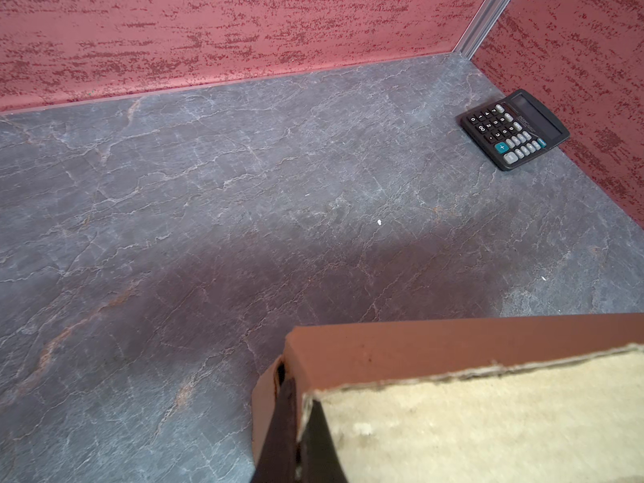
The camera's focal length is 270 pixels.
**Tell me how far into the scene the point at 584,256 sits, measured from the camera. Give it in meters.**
From the viewpoint of this photo, the point at 584,256 is 0.434m away.

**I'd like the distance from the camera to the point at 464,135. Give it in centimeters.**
Measured from the camera, the point at 464,135 is 49.8cm away.

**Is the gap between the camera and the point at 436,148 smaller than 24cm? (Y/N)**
N

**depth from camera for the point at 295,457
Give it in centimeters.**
Along the camera's viewing axis, the point at 295,457 is 6.5cm out.

